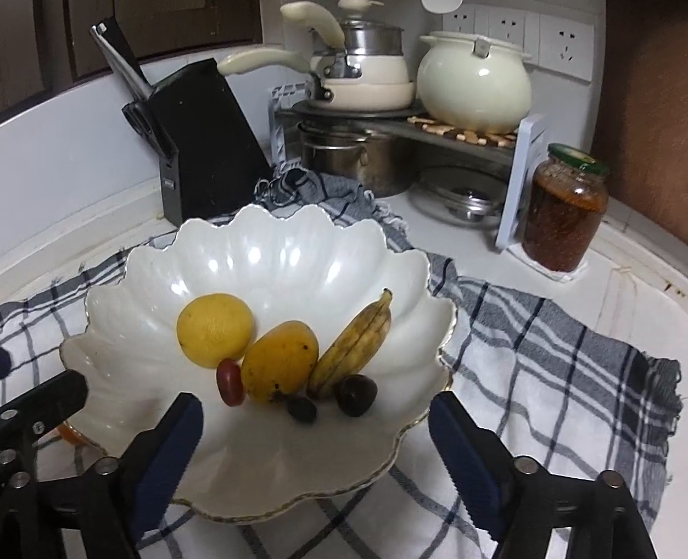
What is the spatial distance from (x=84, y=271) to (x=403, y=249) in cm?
41.7

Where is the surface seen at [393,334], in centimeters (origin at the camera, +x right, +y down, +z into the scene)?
(3.9, 4.2, 25.9)

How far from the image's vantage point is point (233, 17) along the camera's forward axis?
0.471m

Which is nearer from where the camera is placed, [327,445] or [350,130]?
[327,445]

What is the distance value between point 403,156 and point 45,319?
549 millimetres

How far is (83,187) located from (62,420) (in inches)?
17.75

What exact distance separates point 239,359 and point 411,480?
152mm

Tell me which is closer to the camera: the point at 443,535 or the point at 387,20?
the point at 443,535

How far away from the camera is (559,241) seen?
1.147ft

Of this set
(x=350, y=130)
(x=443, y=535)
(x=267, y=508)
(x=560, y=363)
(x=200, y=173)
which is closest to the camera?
(x=267, y=508)

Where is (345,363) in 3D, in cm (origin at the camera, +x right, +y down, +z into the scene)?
(0.2, 5.7, 22.7)

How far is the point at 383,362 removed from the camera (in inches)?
9.62

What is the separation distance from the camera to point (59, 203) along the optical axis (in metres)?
0.366

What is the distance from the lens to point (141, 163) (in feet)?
1.456

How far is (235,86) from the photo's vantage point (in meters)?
0.457

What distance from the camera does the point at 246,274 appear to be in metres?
0.322

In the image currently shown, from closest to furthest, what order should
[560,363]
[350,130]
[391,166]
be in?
[560,363], [350,130], [391,166]

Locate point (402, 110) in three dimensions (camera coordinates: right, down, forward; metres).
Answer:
(0.091, -0.253, 0.457)

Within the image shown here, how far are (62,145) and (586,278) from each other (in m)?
0.750

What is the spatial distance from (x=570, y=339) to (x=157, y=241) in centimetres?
48.9

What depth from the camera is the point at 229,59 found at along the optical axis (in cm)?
32.0

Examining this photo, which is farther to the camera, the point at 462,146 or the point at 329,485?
the point at 462,146

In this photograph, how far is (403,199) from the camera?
521 millimetres
